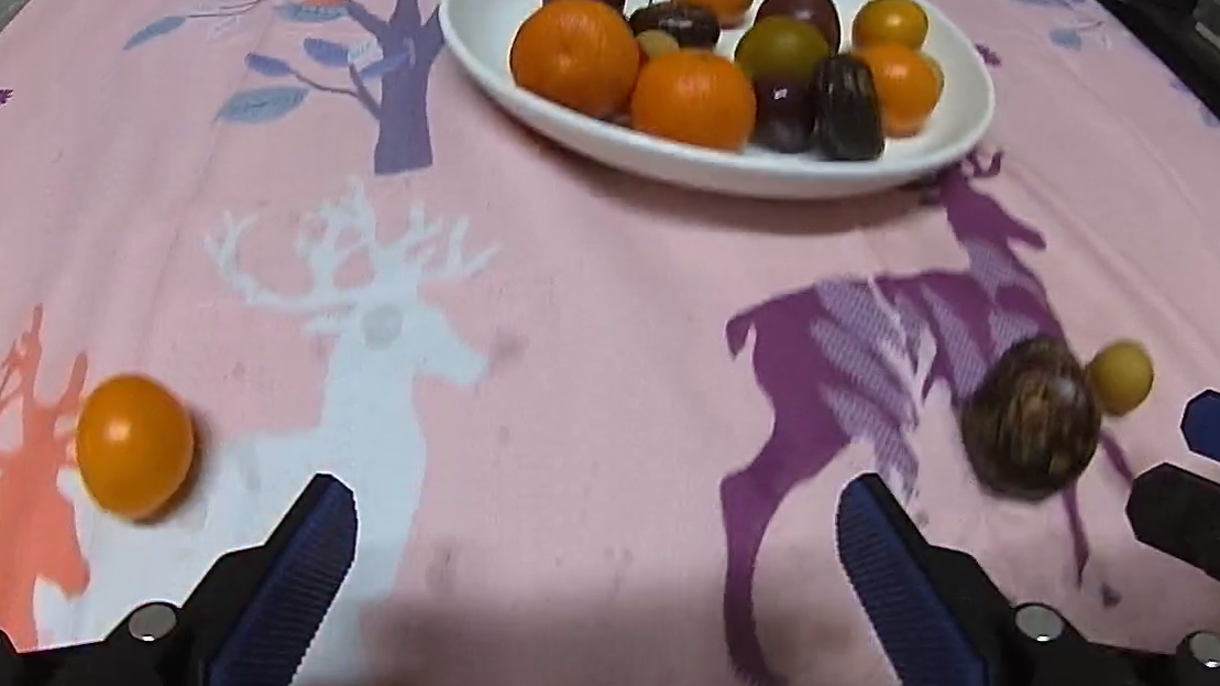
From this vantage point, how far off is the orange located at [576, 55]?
0.216 m
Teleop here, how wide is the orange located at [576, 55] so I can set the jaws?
0.043 m
